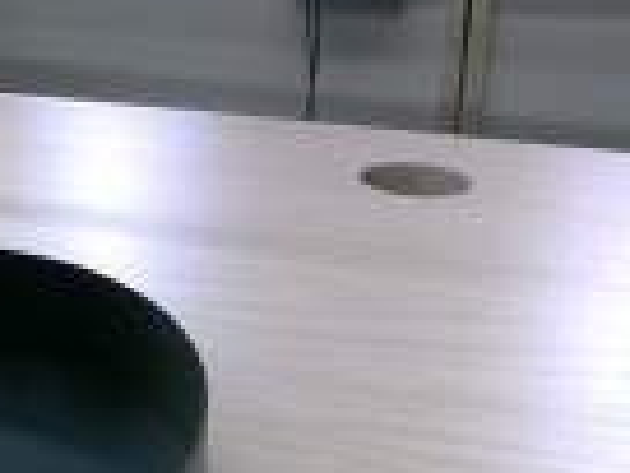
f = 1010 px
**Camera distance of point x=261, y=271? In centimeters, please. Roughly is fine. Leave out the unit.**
35

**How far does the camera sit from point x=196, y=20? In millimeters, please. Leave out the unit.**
1572

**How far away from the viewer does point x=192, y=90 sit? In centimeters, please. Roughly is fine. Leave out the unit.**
162

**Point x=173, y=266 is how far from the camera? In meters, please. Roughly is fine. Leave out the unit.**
0.35

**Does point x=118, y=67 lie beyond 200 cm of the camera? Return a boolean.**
False

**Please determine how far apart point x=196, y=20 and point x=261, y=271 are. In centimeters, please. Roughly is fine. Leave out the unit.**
128

